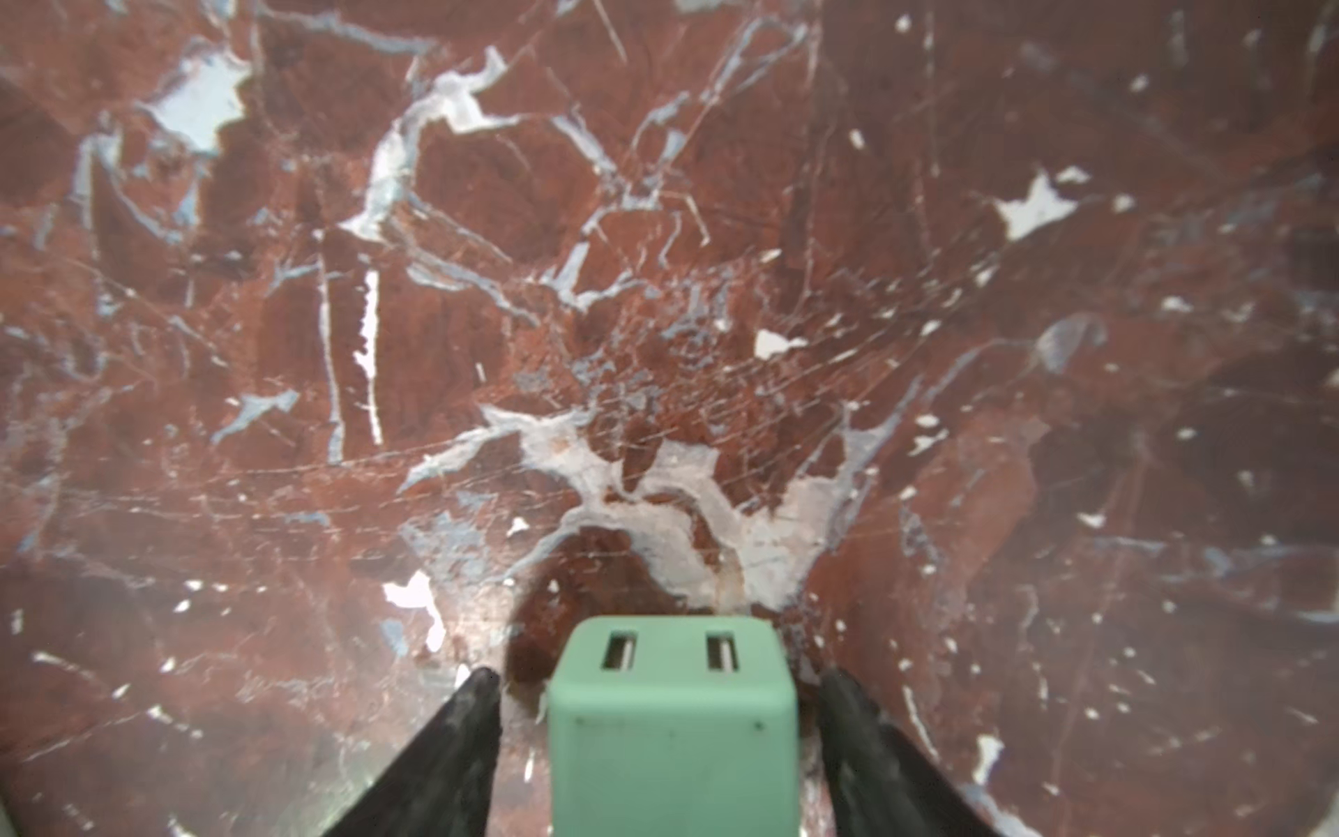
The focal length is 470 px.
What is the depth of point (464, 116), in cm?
8.9
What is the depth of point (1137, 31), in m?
0.08
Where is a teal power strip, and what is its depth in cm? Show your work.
Position in the image: (671, 692)
Edges: (549, 726), (796, 726)
Size in pixels = 796 - 549 = 247 px
Actual size ≈ 3.8 cm
Distance from the camera = focal length * actual size / size in pixels = 470 * 3.8 / 247 = 7.2 cm
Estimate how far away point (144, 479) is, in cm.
10.3
